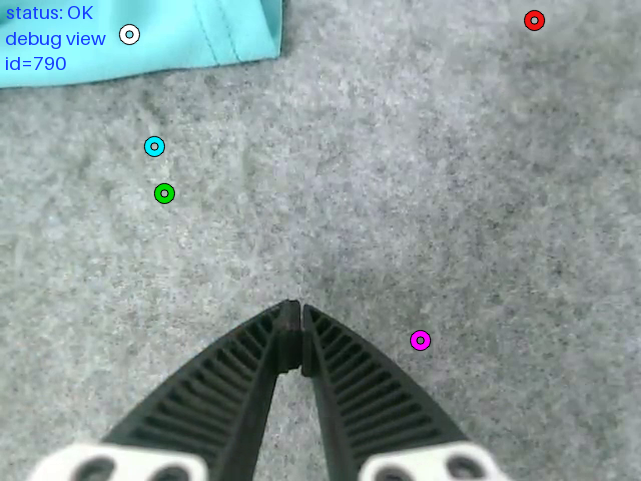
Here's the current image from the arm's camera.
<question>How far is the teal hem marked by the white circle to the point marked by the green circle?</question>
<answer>4.8 centimetres</answer>
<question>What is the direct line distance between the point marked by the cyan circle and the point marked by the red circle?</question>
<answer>12.9 centimetres</answer>
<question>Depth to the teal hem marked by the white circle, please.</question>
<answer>13.5 centimetres</answer>
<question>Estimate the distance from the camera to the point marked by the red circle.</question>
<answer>14.5 centimetres</answer>
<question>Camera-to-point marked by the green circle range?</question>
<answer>14.6 centimetres</answer>
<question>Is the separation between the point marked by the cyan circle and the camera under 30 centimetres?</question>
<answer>Yep</answer>
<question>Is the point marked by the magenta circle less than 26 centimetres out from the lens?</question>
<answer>Yep</answer>
